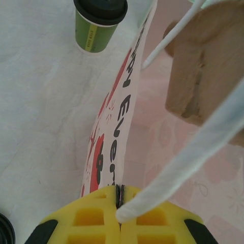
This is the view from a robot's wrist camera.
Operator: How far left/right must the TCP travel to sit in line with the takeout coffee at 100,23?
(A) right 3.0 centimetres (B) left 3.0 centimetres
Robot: B
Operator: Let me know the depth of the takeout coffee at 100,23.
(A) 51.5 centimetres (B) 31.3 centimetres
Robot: B
